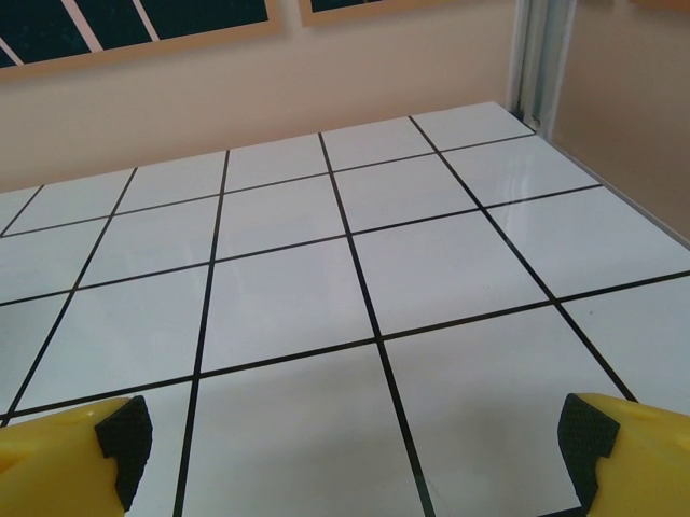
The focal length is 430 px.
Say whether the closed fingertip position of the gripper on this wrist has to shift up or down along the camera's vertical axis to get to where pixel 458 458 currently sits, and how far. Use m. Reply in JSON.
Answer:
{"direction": "down", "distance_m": 0.047}

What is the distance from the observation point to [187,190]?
39.6 cm

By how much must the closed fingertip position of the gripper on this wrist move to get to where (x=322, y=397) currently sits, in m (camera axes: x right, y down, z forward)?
(-0.013, 0.031, 0.114)

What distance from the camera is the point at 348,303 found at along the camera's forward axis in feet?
0.838

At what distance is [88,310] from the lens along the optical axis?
28.1 cm

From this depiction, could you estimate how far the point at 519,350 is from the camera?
0.702 ft

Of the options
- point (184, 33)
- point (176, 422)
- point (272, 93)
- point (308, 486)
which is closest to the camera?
point (308, 486)

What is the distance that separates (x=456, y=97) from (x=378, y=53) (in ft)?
0.339

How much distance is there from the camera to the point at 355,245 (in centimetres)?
29.9

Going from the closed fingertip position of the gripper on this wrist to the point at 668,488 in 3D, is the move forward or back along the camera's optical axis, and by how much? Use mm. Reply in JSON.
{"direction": "back", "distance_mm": 29}

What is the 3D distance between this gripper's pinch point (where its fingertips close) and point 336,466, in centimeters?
10.2

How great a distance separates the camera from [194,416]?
0.684ft

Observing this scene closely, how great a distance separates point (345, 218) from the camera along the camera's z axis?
1.076 feet

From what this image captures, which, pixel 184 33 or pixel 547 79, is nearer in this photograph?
pixel 184 33

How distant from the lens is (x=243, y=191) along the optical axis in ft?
1.250

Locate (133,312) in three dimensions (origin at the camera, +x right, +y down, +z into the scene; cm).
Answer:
(-13.6, 3.2, 27.3)

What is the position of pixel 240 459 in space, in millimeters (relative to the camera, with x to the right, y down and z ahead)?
(-46, 87, 188)

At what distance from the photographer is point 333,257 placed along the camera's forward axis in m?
0.292

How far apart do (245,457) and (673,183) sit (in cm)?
35.1

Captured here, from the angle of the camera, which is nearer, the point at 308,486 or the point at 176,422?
the point at 308,486

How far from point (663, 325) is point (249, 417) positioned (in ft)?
0.696

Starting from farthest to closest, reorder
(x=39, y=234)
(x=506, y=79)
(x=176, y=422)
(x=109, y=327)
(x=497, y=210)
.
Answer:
(x=506, y=79)
(x=39, y=234)
(x=497, y=210)
(x=109, y=327)
(x=176, y=422)

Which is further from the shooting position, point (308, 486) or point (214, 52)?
point (214, 52)

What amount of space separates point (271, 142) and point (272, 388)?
312mm

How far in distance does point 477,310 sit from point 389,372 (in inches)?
2.49

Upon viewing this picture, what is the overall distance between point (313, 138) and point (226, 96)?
98 millimetres

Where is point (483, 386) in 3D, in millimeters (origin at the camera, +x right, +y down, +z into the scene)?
(66, 58, 201)
